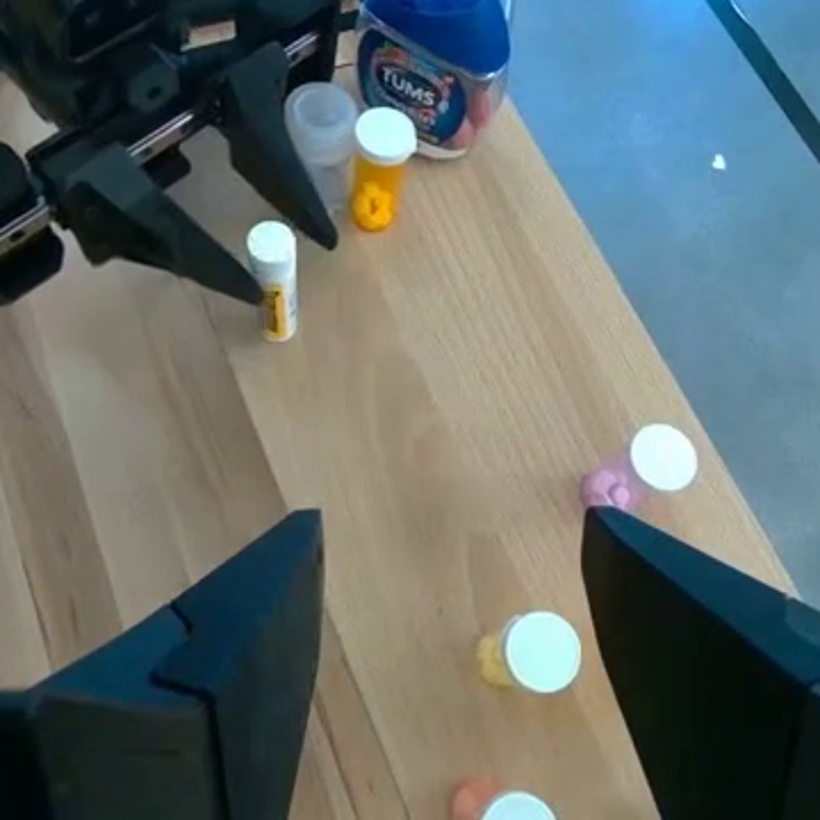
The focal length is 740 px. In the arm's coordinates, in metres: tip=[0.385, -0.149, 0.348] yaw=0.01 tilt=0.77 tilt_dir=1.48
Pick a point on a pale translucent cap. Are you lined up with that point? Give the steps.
Pale translucent cap: at (661, 452)
Going straight down, the gripper lands at: (372, 656)
Gap right in the picture ≈ 0.105 m
Gap up in the picture ≈ 0.070 m
Picture right, in the arm's axes = (cos(yaw), sin(yaw)) = (cos(0.01), sin(0.01)) = (1.000, 0.010)
Picture up, in the arm's axes = (-sin(yaw), cos(yaw)) = (-0.010, 1.000)
Move = gap right * picture right + gap up * picture up = 0.105 * (1.000, 0.010) + 0.070 * (-0.010, 1.000) = (0.104, 0.071) m
Target = tip + move = (0.385, -0.149) + (0.104, 0.071) = (0.489, -0.078) m
Length of the move = sqrt(0.104^2 + 0.071^2) = 0.126 m
Lined up (within 0.02 m)? 0.126 >= 0.02, so no
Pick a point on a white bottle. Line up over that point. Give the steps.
White bottle: at (272, 238)
Going straight down, the gripper lands at: (372, 656)
Gap right in the picture ≈ -0.046 m
Gap up in the picture ≈ 0.145 m
Picture right, in the arm's axes = (cos(yaw), sin(yaw)) = (cos(0.01), sin(0.01)) = (1.000, 0.010)
Picture up, in the arm's axes = (-sin(yaw), cos(yaw)) = (-0.010, 1.000)
Move = gap right * picture right + gap up * picture up = -0.046 * (1.000, 0.010) + 0.145 * (-0.010, 1.000) = (-0.047, 0.145) m
Target = tip + move = (0.385, -0.149) + (-0.047, 0.145) = (0.338, -0.004) m
Length of the move = sqrt((-0.047)^2 + 0.145^2) = 0.152 m
Lined up before moving (within 0.02 m)? 0.152 >= 0.02, so no
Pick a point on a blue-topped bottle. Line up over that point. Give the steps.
Blue-topped bottle: at (433, 60)
Going straight down, the gripper lands at: (372, 656)
Gap right in the picture ≈ 0.019 m
Gap up in the picture ≈ 0.248 m
Picture right, in the arm's axes = (cos(yaw), sin(yaw)) = (cos(0.01), sin(0.01)) = (1.000, 0.010)
Picture up, in the arm's axes = (-sin(yaw), cos(yaw)) = (-0.010, 1.000)
Move = gap right * picture right + gap up * picture up = 0.019 * (1.000, 0.010) + 0.248 * (-0.010, 1.000) = (0.017, 0.248) m
Target = tip + move = (0.385, -0.149) + (0.017, 0.248) = (0.402, 0.099) m
Length of the move = sqrt(0.017^2 + 0.248^2) = 0.249 m
Lined up before moving (within 0.02 m)? 0.249 >= 0.02, so no
